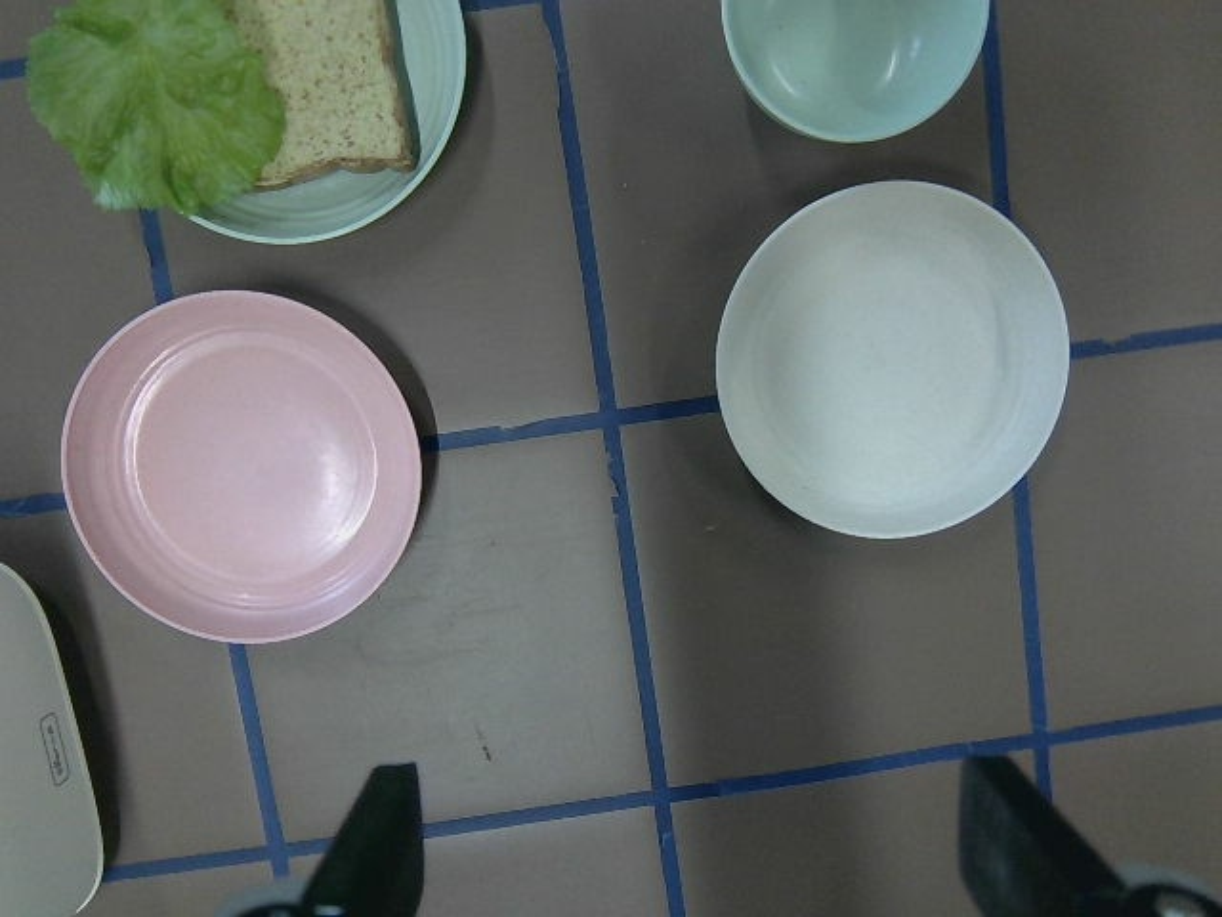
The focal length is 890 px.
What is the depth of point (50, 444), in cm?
51.5
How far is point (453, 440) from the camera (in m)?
0.524
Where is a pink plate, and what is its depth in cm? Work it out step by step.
Location: (239, 457)
Endpoints: (112, 338), (368, 595)
Apparent size = sqrt((368 - 112)**2 + (595 - 338)**2) = 363 px
Real size ~ 19.8 cm
Distance = focal length * real size / apparent size = 890 * 19.8 / 363 = 48.5 cm
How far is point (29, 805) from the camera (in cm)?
50.8
